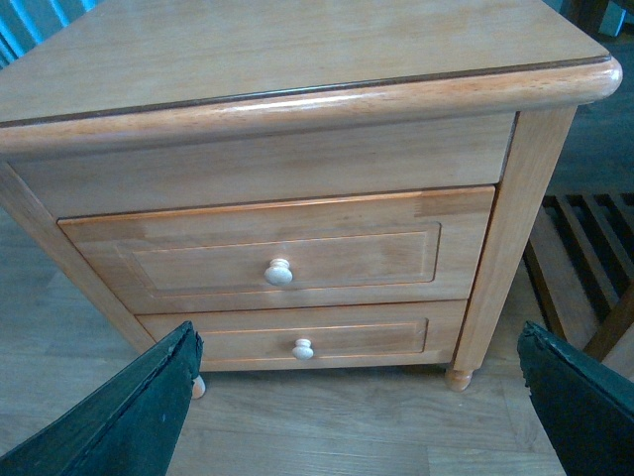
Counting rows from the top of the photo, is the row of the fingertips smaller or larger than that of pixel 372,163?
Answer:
Larger.
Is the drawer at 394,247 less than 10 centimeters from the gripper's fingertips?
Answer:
No.
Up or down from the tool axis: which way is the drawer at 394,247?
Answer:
Down.
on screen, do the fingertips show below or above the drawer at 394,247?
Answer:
Below.
